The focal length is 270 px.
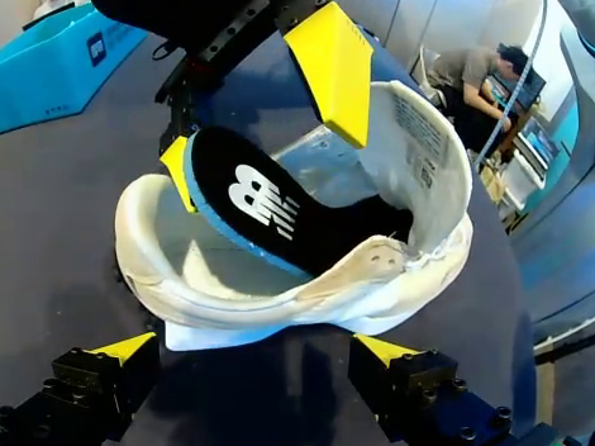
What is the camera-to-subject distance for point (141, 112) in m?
0.30

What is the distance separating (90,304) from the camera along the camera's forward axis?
16.3cm

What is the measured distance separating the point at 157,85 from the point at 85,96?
0.400 feet

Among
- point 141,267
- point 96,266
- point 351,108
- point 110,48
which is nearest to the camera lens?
point 351,108

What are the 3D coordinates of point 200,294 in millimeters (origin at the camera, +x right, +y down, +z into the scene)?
(-43, 32, 111)

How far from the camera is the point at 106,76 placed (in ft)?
1.10

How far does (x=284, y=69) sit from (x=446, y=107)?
141.9cm

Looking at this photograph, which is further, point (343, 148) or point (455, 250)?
point (455, 250)

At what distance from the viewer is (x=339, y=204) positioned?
0.591 feet

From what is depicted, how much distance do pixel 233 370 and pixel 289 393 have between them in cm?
4.5

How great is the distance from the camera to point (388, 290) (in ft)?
0.54

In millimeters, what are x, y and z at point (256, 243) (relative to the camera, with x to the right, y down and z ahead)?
(-15, 8, 100)

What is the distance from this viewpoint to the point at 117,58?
1.167ft

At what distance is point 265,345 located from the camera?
18.4 centimetres

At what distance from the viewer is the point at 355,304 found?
0.15 m

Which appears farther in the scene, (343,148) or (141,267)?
(343,148)

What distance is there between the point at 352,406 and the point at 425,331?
9.7 centimetres

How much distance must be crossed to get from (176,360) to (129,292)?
68 mm

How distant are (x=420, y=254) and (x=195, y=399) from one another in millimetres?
175

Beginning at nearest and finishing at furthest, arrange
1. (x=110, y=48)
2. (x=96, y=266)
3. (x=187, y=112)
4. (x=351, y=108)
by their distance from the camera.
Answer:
(x=351, y=108)
(x=187, y=112)
(x=96, y=266)
(x=110, y=48)

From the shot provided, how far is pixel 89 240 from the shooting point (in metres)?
0.19

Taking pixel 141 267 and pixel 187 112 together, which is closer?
pixel 141 267

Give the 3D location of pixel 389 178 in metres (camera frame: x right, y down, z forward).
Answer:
(0.056, -0.027, 0.154)
